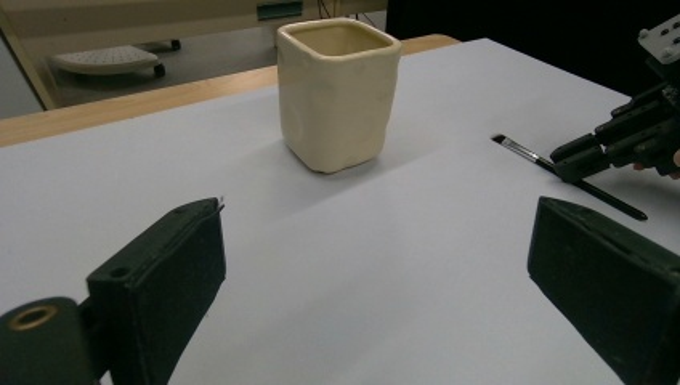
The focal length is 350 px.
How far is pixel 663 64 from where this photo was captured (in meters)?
0.29

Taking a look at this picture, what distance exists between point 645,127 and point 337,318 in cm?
31.7

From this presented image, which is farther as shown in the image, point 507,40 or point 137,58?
point 137,58

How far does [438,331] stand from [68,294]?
0.741 ft

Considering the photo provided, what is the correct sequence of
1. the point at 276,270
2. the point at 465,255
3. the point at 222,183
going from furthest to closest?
the point at 222,183 → the point at 465,255 → the point at 276,270

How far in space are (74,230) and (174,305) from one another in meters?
0.23

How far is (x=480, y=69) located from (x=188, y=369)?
0.54 m

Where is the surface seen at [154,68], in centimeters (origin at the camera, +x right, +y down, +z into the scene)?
(-90.5, -60.9, 169.7)

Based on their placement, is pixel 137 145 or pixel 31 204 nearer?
pixel 31 204

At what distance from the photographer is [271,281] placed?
8.93 inches

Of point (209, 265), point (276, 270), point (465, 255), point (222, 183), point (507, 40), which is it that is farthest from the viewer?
point (507, 40)

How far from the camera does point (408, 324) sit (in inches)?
8.33

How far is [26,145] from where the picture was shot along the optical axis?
31.4cm

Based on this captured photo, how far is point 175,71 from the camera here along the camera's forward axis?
5.854ft

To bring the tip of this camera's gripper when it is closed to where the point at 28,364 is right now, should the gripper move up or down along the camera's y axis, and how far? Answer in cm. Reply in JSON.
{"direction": "down", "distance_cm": 1.7}

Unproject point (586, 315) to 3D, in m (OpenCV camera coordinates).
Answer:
(0.054, 0.027, 0.075)

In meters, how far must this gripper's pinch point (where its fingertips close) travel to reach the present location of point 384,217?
0.17

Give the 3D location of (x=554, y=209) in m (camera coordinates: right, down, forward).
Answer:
(0.052, 0.004, 0.083)

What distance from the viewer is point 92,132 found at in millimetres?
336

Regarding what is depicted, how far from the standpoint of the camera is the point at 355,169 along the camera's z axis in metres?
0.32

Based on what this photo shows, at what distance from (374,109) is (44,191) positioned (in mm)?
271

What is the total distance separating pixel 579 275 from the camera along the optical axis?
0.248 ft

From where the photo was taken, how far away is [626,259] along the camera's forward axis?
0.210 feet

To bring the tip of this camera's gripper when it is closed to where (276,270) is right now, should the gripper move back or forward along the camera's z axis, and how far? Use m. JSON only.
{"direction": "forward", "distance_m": 0.122}

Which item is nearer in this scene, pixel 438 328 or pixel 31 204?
pixel 438 328

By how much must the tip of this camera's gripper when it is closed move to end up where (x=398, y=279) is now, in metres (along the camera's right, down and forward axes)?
(0.030, 0.053, 0.123)

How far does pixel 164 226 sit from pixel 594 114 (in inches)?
20.94
